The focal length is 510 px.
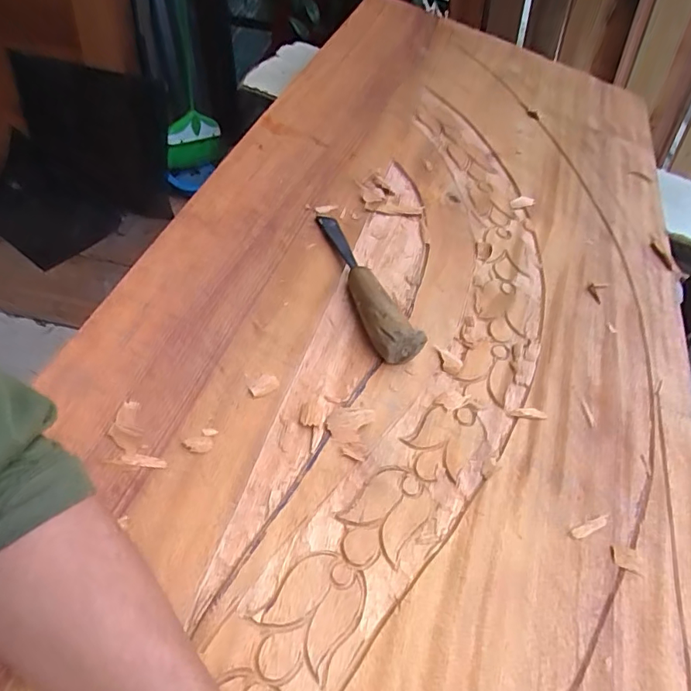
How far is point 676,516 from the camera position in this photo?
18.08 inches

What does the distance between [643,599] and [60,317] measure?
1.671m

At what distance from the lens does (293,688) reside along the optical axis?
322 millimetres

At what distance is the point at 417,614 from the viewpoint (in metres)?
0.363

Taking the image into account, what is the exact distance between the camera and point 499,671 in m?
0.352

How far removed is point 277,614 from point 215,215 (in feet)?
1.274

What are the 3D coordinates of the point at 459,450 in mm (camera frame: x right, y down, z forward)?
(101, 93, 447)

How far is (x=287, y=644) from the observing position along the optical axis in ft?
1.098

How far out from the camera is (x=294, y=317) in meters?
0.488

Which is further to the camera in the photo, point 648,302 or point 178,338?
point 648,302

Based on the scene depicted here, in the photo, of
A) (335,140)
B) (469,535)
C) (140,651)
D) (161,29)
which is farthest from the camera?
(161,29)

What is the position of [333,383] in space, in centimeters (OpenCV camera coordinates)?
(-1.1, 3.4, 45.9)

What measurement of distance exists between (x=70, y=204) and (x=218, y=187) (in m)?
1.499

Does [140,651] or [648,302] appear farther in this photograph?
[648,302]

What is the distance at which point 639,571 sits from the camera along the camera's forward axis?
418mm

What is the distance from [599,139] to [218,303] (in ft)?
2.374

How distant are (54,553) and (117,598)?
41 millimetres

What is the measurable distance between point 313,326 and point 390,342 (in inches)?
3.17

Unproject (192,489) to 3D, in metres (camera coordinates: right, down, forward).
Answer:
(-0.115, 0.108, 0.378)

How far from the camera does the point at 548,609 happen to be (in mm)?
384

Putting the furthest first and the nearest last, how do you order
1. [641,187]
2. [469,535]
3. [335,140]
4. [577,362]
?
1. [641,187]
2. [335,140]
3. [577,362]
4. [469,535]

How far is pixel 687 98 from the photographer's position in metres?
1.395

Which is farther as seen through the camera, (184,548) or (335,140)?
(335,140)
